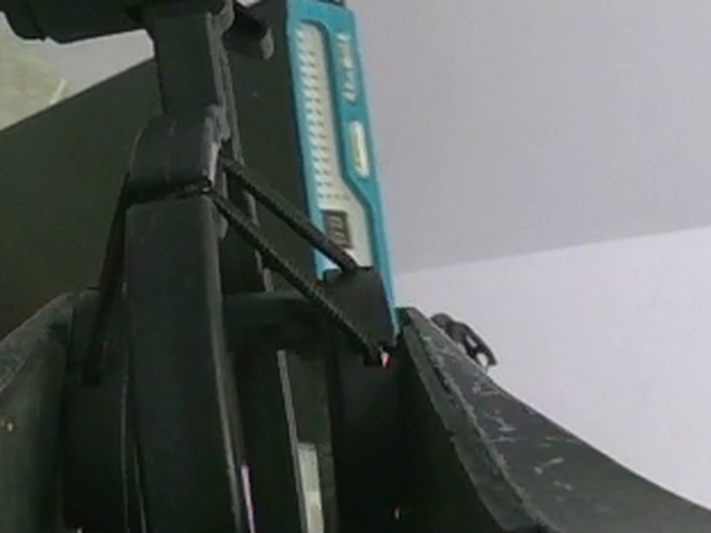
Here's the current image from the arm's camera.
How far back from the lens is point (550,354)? 106.4 centimetres
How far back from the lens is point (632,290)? 105.7 centimetres
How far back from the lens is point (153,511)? 11.0 centimetres
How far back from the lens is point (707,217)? 103.7 centimetres
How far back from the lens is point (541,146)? 87.7 centimetres
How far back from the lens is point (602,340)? 105.1 centimetres
